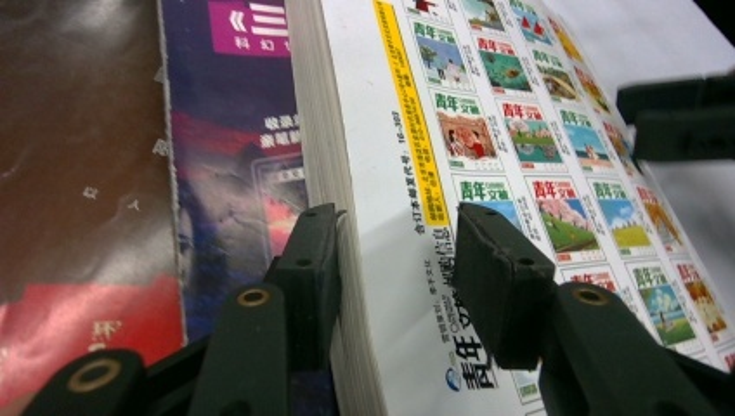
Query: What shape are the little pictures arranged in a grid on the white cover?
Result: The little pictures are rectangular.
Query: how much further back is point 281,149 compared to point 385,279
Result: Approx. 3.4 centimetres.
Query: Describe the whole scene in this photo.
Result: Black gripper fingers reach in over some printed publications with Chinese text. The thick one on the right has a white cover filled with a grid of small, colorful pictures. Beside it are a dark purple cover and, at the far left, a brown and red surface with a few pale characters.
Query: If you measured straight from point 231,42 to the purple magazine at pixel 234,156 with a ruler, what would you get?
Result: Approx. 4.6 centimetres.
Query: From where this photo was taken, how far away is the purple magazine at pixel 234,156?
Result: Approx. 11.7 centimetres.
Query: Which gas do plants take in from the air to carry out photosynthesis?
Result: Carbon dioxide
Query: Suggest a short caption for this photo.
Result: Gripper reaching for a thick magazine
